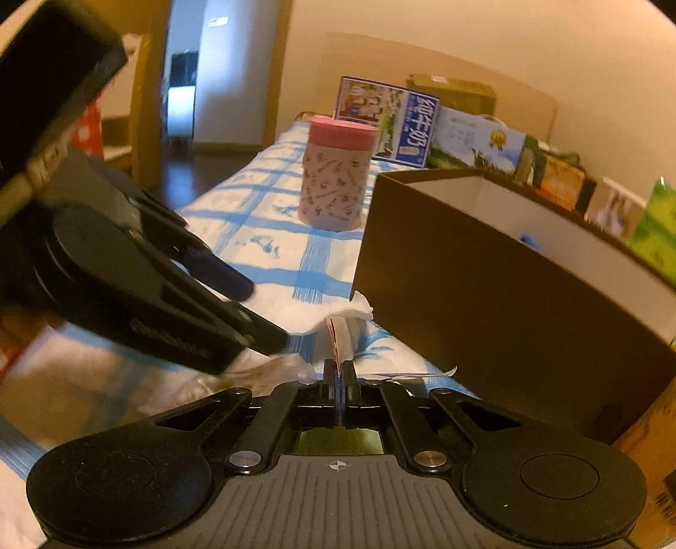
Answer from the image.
Q1. Measure the surface at 186,50 to the surface at 573,280, straight line. (in centimeters)
A1. Close to 335.4 cm.

Q2. Judging from the image, how far is the surface at 451,376 from the surface at 454,209 (centimeters)?
A2. 11.6 cm or so.

Q3. Taking the surface at 426,260 as the closer one, how much farther is the surface at 186,50 (centimeters)?
A3. By about 186.7 cm.

Q4. Camera-wise, the surface at 375,103 or the surface at 573,280, which is closer?
A4. Should be the surface at 573,280.

Q5. From where the camera stands, is the surface at 464,107 or the surface at 454,209 closer?
A5. That would be the surface at 454,209.

Q6. Tell me how far it is between the surface at 375,103 and the surface at 426,260. (in centimeters)
A6. About 72.0 cm.

Q7. Could you estimate how far the surface at 451,376 is from the camera (centimeters)?
A7. Somewhere near 21.0 cm.

